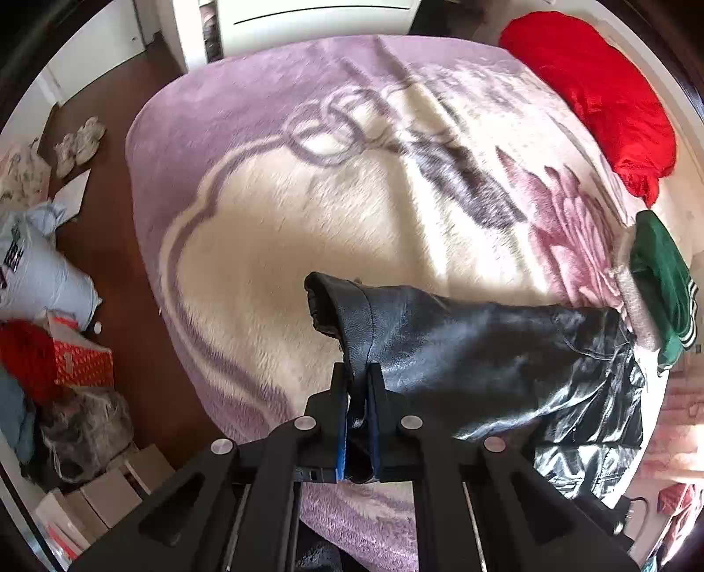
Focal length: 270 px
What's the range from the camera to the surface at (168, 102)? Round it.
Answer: 0.25 meters
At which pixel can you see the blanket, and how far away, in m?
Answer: (308, 211), 0.24 meters
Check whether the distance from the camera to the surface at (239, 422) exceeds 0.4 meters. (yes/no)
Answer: No
